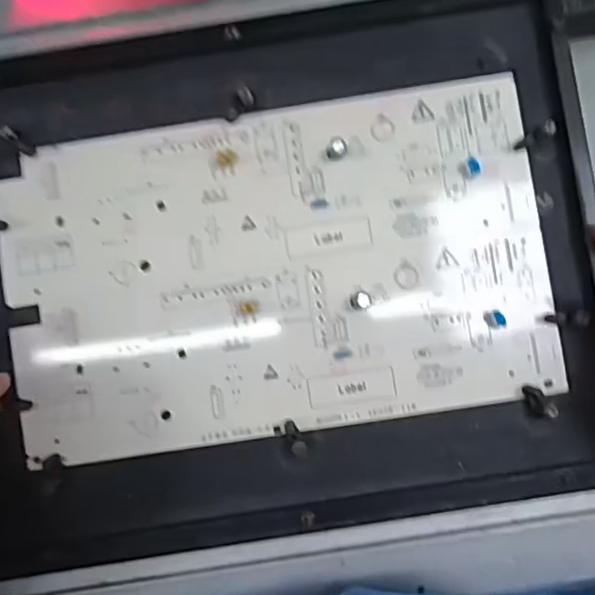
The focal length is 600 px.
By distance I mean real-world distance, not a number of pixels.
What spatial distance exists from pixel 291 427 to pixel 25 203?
0.191m

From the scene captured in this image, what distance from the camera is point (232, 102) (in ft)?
1.068

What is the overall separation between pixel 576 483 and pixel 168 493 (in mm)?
215

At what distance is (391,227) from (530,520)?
171 mm

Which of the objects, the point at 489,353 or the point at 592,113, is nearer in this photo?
the point at 489,353

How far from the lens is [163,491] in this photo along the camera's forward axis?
32.2cm

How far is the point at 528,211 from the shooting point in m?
0.329

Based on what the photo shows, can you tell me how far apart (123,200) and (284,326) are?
113 millimetres

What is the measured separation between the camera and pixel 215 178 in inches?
13.00

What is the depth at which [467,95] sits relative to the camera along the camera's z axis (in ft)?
1.087

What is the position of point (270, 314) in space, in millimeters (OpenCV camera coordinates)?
(-15, 9, 327)

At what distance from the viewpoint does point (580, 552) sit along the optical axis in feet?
1.023

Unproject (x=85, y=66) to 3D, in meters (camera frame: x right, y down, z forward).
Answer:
(-0.116, -0.126, 0.327)

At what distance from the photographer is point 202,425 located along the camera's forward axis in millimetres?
324

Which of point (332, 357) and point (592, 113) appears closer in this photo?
point (332, 357)

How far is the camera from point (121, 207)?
0.329 meters

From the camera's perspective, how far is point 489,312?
1.067 feet

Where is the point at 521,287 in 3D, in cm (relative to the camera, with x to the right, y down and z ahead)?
(12.1, -0.6, 32.7)

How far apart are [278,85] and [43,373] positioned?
0.203 m

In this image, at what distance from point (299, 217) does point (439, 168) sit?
0.081 metres
